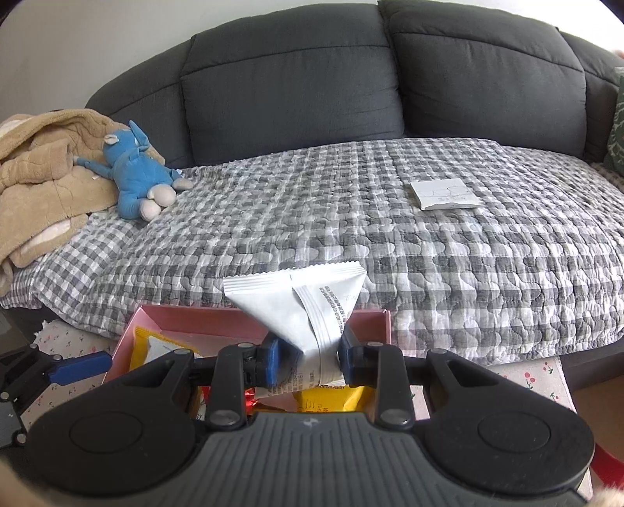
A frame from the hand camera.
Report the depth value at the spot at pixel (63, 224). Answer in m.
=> 0.515 metres
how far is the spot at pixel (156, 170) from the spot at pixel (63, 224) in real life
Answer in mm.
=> 280 millimetres
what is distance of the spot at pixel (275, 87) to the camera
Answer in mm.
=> 603 millimetres
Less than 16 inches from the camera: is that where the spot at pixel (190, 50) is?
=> Nope
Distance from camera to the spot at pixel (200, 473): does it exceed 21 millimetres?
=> Yep
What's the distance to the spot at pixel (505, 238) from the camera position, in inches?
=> 9.9 inches
